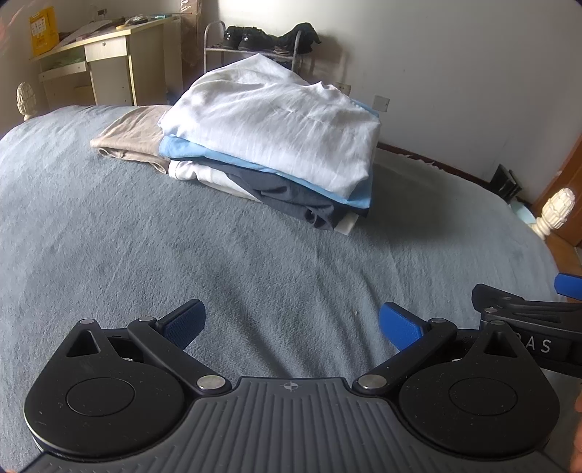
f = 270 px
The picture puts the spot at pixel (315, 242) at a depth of 0.36 metres.
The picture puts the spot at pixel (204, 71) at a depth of 1.13 metres.
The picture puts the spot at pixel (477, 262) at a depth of 0.38 metres.
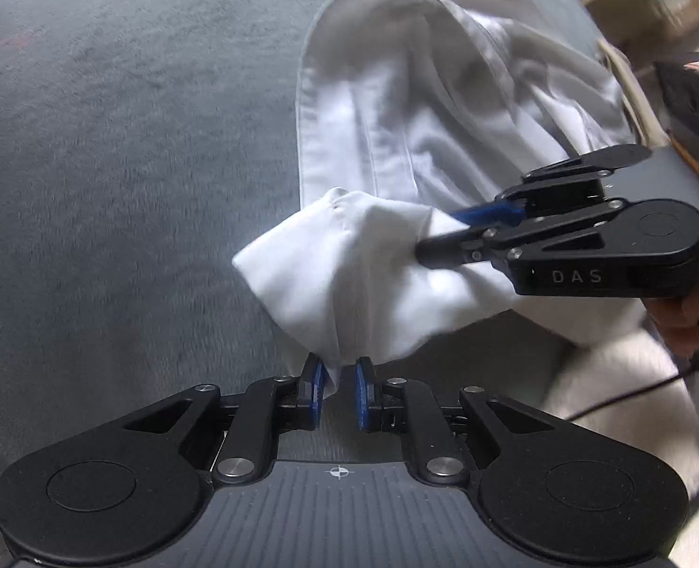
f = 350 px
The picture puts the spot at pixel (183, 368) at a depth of 0.16 metres.
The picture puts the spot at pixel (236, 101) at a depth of 0.18 metres.
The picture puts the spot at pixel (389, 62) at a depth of 0.21 metres.
